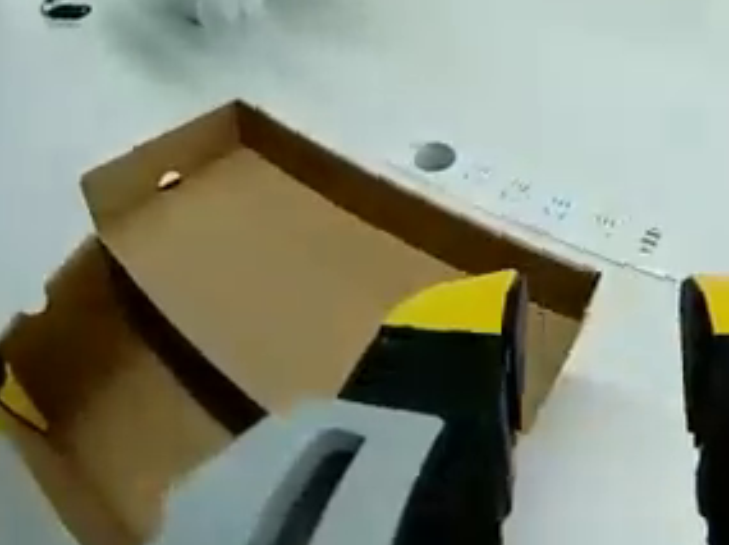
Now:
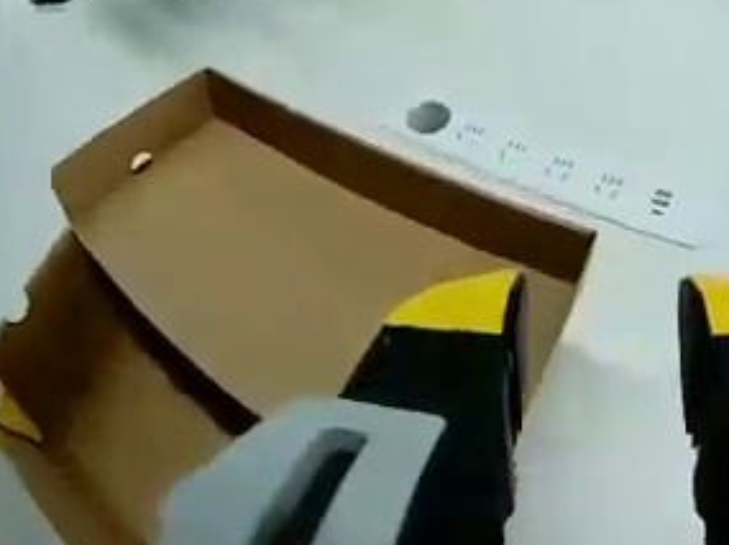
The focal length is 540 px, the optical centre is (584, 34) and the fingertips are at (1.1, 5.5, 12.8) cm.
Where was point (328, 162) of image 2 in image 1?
[342, 192]
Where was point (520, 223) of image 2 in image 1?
[522, 258]
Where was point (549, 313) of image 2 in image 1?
[552, 342]
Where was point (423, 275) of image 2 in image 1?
[423, 280]
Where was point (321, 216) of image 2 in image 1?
[335, 242]
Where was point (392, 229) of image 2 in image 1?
[402, 257]
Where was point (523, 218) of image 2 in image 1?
[524, 254]
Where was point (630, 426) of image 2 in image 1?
[627, 437]
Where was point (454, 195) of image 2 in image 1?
[458, 228]
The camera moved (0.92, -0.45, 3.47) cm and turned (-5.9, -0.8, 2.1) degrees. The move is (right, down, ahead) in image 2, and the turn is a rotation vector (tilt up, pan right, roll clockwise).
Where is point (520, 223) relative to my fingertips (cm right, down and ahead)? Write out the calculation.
Match in image 1: (522, 258)
Lens distortion: too large to triangulate
Depth ≈ 27.0 cm
Right of the camera ≈ -3.3 cm
Down from the camera ≈ 10.0 cm
Offset = (right, down, depth) - fingertips = (-3.3, 10.0, 27.0) - (1.1, 5.5, 12.8) = (-4.4, 4.5, 14.2) cm
Would closing now pinch that exact spot? no
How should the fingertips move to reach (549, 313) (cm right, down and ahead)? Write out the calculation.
Match in image 1: (552, 342)
Lens distortion: too large to triangulate
Depth ≈ 25.3 cm
Right of the camera ≈ -1.8 cm
Down from the camera ≈ 14.5 cm
Offset = (right, down, depth) - fingertips = (-1.8, 14.5, 25.3) - (1.1, 5.5, 12.8) = (-2.9, 9.0, 12.5) cm
Would closing now pinch that exact spot? no
